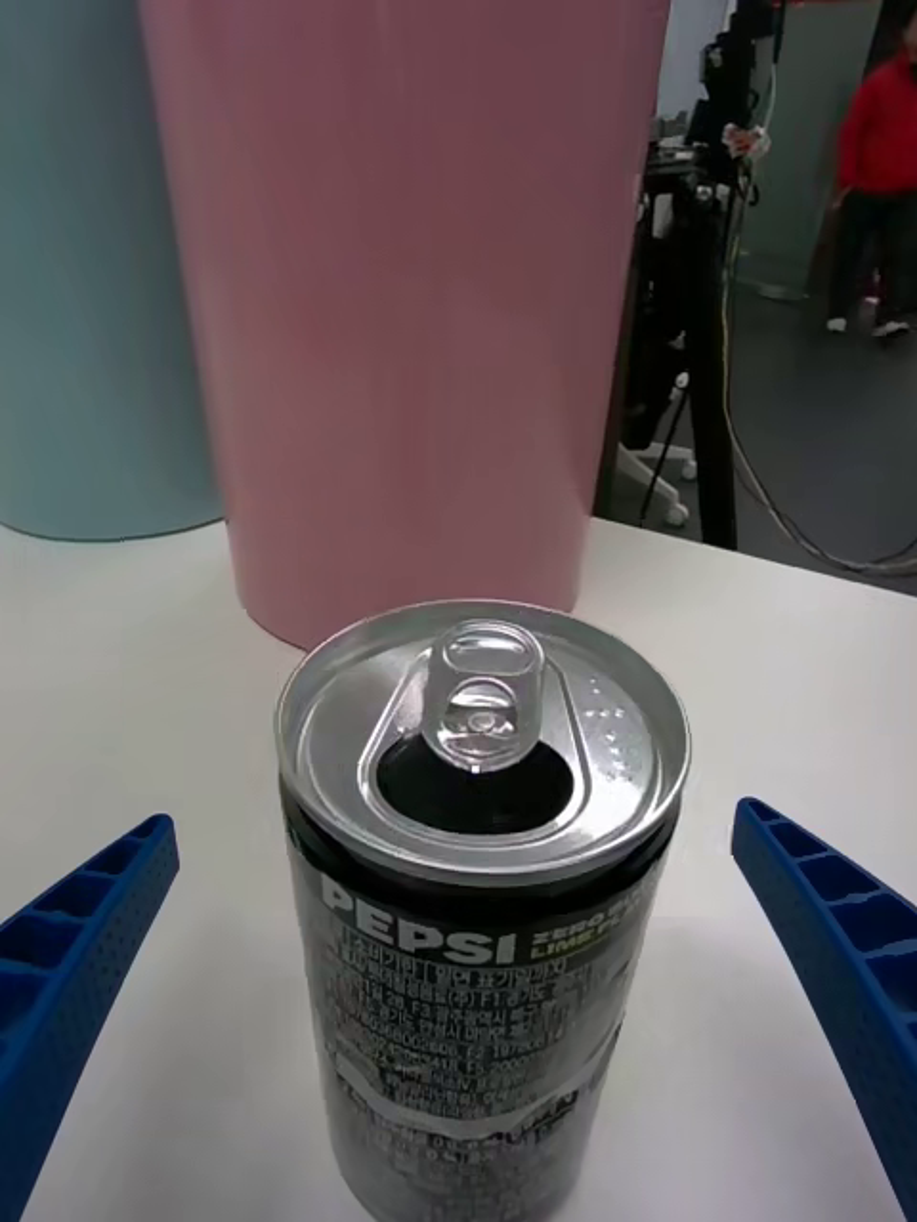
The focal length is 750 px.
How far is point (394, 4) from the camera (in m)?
0.165
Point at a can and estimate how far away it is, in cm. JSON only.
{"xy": [478, 850], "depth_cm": 8.0}
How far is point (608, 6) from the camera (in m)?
0.178
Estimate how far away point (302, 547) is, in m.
0.253
